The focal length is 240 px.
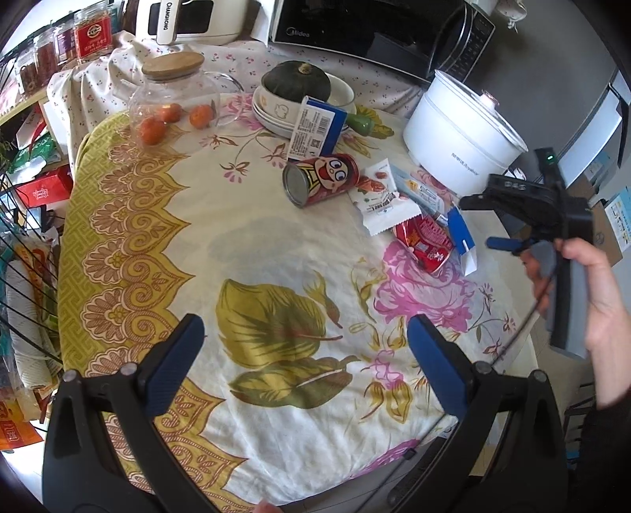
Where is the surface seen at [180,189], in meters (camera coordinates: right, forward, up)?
(-0.149, 0.259, 0.071)

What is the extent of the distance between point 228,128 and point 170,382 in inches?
14.06

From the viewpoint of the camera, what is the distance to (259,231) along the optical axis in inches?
10.22

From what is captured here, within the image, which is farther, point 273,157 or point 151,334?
point 273,157

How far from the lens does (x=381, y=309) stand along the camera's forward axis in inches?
9.89

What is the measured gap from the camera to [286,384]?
0.19 metres

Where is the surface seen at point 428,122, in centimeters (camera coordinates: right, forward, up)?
(21.7, 34.7, 22.2)

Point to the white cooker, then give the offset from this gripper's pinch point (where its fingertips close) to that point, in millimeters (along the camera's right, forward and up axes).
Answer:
(461, 130), offset (253, 169, 225)

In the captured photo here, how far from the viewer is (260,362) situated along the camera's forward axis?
0.19m

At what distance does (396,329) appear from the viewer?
24.3cm

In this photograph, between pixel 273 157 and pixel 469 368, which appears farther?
pixel 273 157

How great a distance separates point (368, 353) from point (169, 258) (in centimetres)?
22.1

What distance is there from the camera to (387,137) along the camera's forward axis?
0.43m

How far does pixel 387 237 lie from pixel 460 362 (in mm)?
239

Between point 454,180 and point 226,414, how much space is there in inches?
18.69

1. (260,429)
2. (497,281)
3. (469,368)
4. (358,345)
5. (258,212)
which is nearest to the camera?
(469,368)

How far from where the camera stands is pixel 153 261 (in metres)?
0.21

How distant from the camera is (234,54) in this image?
320 mm

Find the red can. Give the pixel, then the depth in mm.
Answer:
[321, 180], 261 mm
